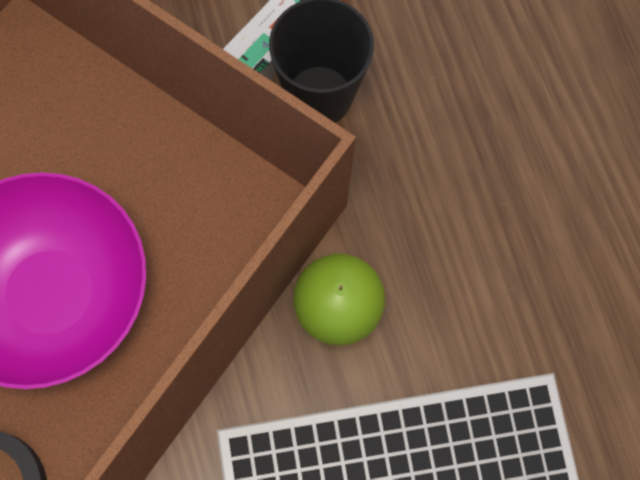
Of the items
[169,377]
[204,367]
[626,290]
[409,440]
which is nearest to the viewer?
[169,377]

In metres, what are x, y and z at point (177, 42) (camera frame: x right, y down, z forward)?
(-0.118, -0.163, 0.844)

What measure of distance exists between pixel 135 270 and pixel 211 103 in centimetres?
16.5

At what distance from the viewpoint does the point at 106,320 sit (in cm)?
90.9

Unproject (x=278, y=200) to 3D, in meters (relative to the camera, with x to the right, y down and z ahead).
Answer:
(-0.039, -0.037, 0.957)

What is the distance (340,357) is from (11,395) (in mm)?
292

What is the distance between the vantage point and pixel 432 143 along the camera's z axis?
3.211 ft

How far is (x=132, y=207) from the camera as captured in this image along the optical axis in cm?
95.2

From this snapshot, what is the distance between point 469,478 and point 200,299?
28.5 cm

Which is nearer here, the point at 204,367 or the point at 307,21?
the point at 204,367

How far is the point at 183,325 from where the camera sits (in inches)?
36.27

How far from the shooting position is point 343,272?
2.842 feet

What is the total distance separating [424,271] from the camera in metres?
0.942

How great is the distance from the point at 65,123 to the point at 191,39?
216mm

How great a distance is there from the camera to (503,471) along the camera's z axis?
87.6 cm

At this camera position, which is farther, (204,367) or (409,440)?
(409,440)

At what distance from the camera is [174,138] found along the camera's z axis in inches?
38.29
